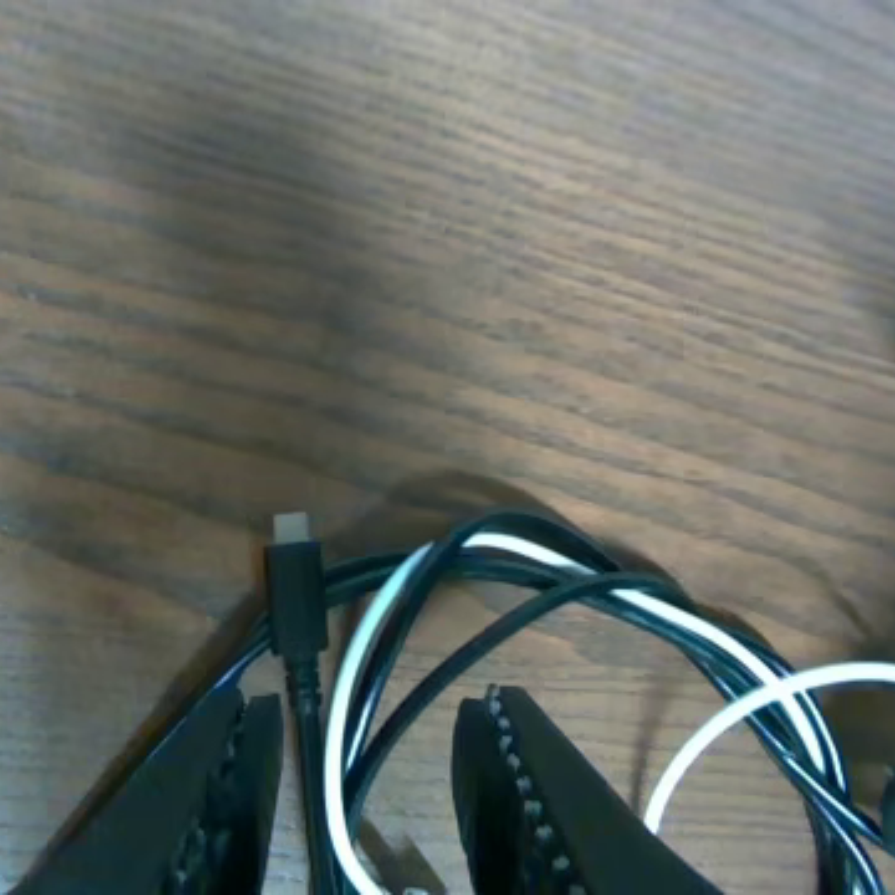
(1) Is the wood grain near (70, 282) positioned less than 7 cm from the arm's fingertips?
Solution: no
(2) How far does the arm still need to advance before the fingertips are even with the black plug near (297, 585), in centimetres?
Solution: 6.6 cm
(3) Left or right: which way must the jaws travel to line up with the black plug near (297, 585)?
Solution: left
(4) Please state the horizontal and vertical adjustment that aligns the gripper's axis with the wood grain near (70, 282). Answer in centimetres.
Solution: left by 6.4 cm and up by 2.8 cm
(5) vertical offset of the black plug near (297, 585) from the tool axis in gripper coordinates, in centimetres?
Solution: down by 2.6 cm
